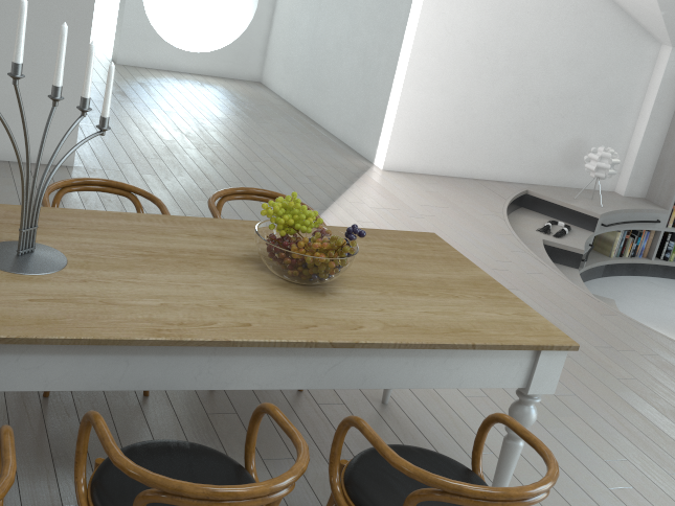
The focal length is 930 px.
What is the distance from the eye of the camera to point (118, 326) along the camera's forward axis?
8.43 ft

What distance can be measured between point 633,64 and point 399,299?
6.47 meters

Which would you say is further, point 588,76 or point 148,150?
point 588,76

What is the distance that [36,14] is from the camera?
5921 millimetres

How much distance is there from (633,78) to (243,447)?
6621 mm

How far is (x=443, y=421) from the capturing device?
4.17m

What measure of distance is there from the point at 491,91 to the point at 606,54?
1216 millimetres

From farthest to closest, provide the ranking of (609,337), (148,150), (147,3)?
(147,3), (148,150), (609,337)

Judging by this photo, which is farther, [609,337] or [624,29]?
[624,29]

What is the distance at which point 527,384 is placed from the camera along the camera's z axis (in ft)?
10.6

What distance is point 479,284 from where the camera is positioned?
3548 mm

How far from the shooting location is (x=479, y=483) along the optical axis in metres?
2.83

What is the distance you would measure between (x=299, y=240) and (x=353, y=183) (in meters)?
4.43

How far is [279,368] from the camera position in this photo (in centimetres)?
281

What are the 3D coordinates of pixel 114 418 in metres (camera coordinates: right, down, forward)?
(-0.87, 0.65, 3.59)

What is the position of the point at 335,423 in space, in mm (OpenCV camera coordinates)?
(-11, 718, 3943)

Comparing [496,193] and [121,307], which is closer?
[121,307]

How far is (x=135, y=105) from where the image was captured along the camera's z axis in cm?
857

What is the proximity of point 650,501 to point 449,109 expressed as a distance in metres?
4.88

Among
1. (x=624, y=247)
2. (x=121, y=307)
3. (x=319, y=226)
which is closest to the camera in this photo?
(x=121, y=307)

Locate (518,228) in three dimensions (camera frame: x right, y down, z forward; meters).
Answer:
(1.53, -0.21, 8.03)

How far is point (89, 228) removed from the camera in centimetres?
321

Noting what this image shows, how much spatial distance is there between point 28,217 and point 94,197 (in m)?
3.19
